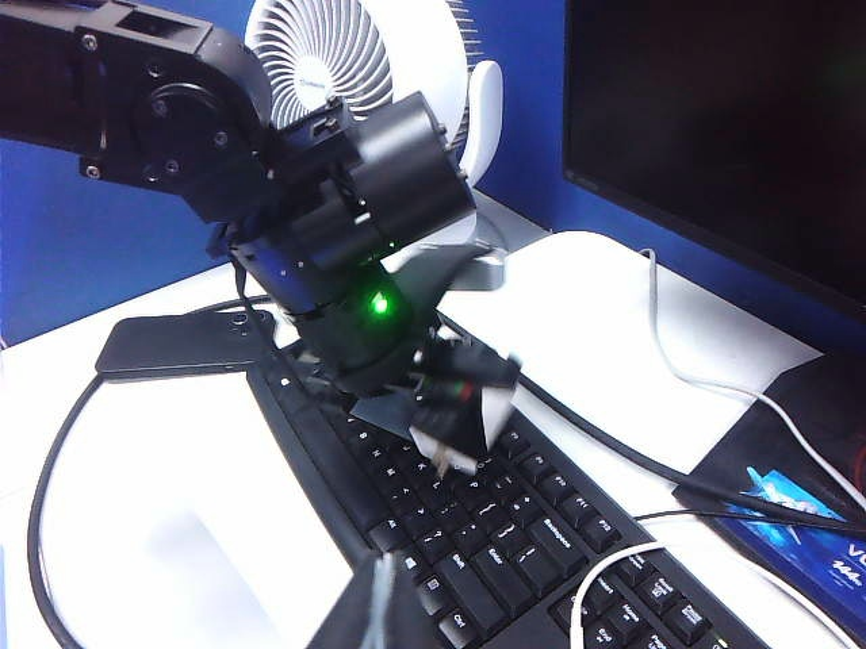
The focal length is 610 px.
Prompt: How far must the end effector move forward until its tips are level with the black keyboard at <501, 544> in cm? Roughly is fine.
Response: 18 cm

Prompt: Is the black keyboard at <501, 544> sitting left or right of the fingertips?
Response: right

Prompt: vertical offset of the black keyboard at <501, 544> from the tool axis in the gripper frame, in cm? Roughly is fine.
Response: down 22 cm

